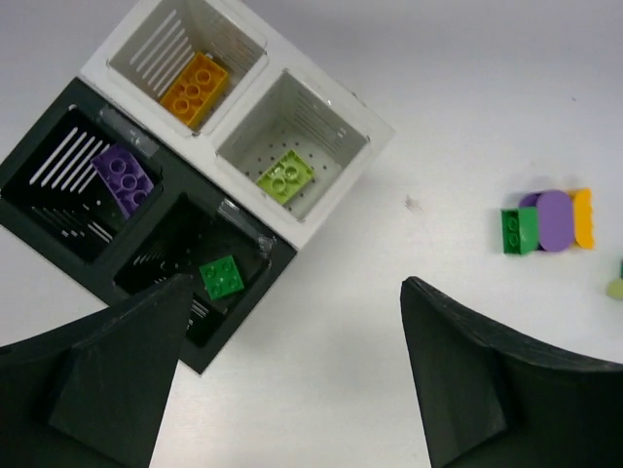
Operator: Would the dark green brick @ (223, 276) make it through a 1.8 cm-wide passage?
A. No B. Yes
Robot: A. No
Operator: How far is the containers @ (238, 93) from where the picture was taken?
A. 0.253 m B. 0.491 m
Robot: A. 0.253 m
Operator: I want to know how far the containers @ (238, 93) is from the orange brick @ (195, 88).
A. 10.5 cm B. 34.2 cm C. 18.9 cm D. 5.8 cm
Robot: A. 10.5 cm
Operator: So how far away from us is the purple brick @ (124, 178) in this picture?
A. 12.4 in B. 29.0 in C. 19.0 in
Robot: A. 12.4 in
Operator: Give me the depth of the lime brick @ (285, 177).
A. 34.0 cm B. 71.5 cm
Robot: A. 34.0 cm
